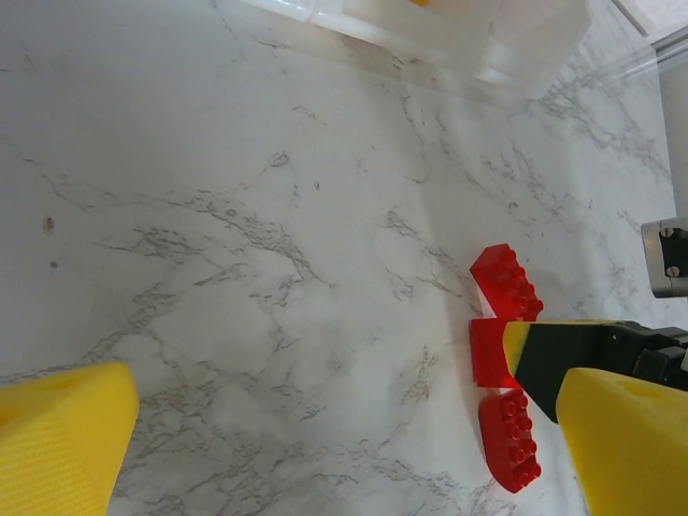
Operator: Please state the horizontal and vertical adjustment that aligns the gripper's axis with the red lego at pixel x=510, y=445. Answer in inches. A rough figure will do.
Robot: 4in right, then 7in down
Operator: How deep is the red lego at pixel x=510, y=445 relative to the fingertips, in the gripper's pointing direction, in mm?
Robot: 117mm
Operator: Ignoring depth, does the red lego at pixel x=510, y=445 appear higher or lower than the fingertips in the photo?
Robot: lower
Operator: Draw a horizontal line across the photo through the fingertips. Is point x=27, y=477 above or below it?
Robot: below
